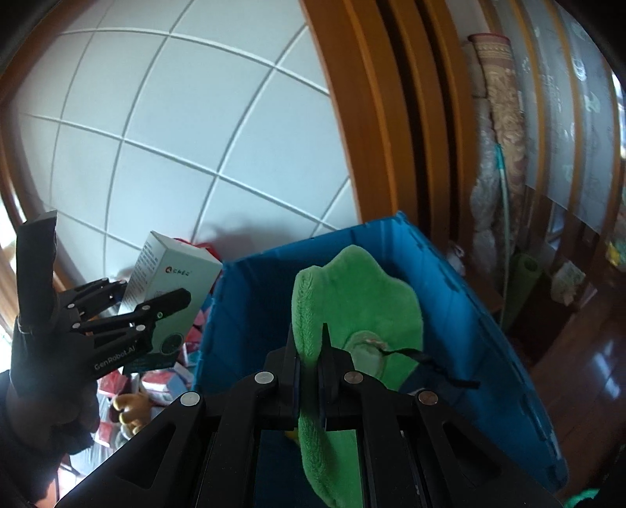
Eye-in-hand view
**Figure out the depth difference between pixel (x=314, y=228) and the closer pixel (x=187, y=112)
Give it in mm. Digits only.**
315

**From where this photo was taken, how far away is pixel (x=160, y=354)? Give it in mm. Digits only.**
195

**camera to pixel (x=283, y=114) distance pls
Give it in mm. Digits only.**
671

